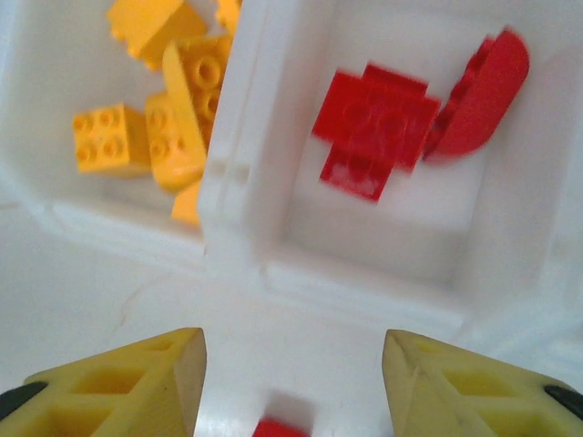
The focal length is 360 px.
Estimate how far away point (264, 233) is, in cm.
16.5
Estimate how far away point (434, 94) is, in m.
0.191
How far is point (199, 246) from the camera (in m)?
0.172
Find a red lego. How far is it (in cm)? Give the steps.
Position in the image: (496, 72)
Edge pixels: (445, 159), (518, 35)
Span in pixels = √((518 - 445)² + (159 - 35)²) = 144 px
Real span ≈ 6.2 cm
Distance = focal length × real span / span in pixels = 360 × 6.2 / 144 = 15.5 cm
